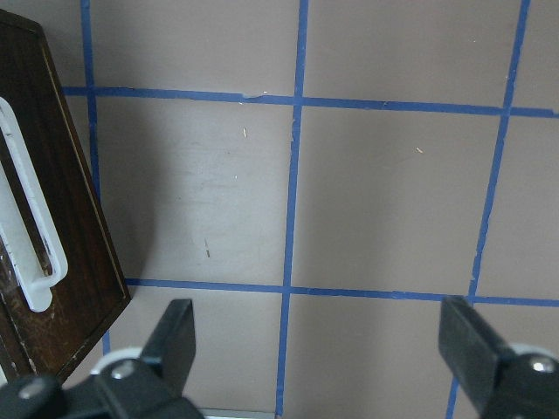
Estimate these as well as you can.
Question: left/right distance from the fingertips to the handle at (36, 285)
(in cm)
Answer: left 23.0

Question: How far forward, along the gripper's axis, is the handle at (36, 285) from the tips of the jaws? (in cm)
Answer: 17.6

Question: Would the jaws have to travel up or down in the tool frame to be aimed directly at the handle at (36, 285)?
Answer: down

